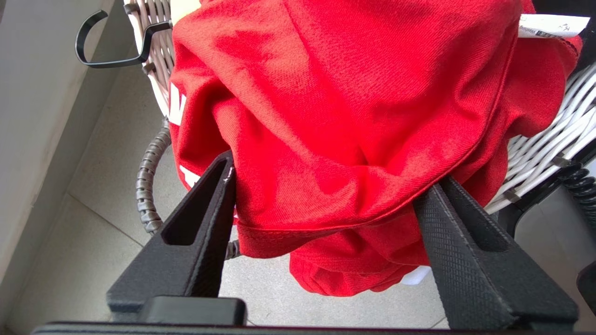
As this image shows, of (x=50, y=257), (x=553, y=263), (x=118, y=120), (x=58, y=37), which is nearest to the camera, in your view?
(x=553, y=263)

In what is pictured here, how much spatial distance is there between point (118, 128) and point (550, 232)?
72.6cm

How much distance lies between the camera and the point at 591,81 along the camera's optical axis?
20.5 centimetres

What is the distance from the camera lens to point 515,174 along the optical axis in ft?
0.74

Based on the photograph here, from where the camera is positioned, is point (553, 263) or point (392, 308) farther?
point (392, 308)

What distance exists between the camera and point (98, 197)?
696 millimetres

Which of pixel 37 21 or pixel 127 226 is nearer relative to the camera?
pixel 37 21

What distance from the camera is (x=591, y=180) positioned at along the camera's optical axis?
26.7cm

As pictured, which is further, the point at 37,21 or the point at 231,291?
the point at 231,291

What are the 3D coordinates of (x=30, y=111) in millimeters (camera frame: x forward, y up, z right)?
(458, 89, -401)

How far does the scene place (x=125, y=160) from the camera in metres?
0.65

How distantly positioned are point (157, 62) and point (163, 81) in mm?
15

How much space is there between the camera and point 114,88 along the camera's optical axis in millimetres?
603

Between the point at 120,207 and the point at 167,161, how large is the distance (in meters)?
0.18

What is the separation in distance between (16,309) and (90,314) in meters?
0.23

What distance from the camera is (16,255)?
2.284 feet

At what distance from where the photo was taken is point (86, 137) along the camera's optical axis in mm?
634

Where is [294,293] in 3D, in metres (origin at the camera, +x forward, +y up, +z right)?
(0.698, -0.284, -0.003)

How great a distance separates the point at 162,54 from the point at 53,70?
327 millimetres

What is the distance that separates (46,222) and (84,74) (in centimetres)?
41.9

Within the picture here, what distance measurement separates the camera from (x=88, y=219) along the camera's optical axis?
722mm

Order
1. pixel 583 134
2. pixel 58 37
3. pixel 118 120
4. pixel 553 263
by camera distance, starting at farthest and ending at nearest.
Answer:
1. pixel 118 120
2. pixel 58 37
3. pixel 553 263
4. pixel 583 134

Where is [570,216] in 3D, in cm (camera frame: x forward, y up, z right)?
(29.5, -4.5, 27.3)
